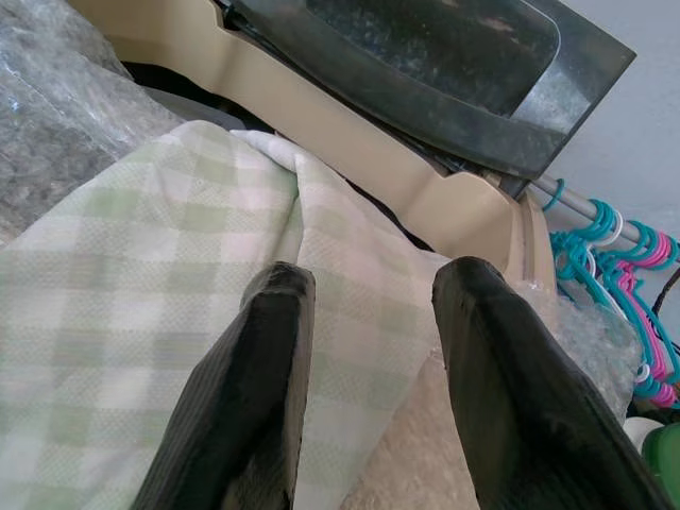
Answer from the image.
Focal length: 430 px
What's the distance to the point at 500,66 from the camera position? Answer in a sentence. From where the picture was taken, the point at 500,66 is about 0.42 metres away.
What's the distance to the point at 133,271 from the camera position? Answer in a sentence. From where the picture was taken, the point at 133,271 is about 0.12 metres away.
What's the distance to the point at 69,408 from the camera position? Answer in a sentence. From where the picture was taken, the point at 69,408 is about 0.11 metres away.
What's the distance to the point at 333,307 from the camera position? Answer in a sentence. From where the picture was taken, the point at 333,307 is about 0.12 metres away.
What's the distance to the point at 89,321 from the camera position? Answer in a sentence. From where the picture was taken, the point at 89,321 is about 0.12 metres away.
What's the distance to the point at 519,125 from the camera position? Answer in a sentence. From where the picture was taken, the point at 519,125 is about 0.42 metres away.
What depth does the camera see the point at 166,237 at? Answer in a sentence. From the look of it, the point at 166,237 is 0.13 metres from the camera.
